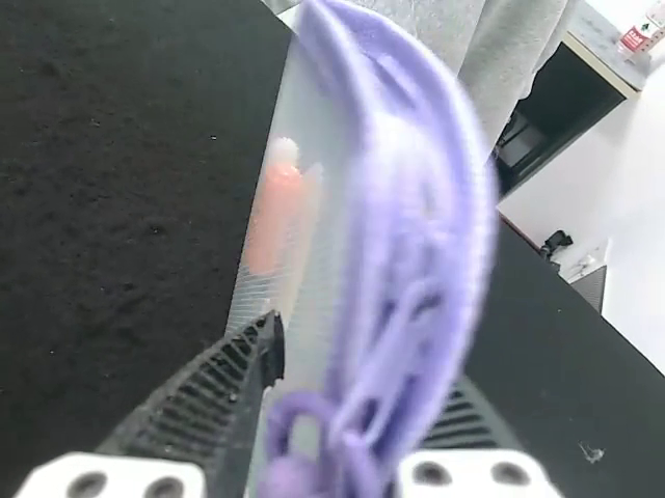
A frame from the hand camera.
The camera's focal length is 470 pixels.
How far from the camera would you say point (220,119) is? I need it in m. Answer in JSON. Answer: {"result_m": 0.368}
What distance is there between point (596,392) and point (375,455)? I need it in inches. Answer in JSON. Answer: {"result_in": 14.7}
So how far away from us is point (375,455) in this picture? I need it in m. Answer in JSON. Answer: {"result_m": 0.088}
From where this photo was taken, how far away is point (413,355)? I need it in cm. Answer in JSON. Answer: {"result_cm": 9.9}
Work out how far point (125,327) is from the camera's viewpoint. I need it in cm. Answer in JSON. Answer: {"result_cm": 25.0}
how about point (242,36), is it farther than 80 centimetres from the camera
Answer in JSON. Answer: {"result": false}
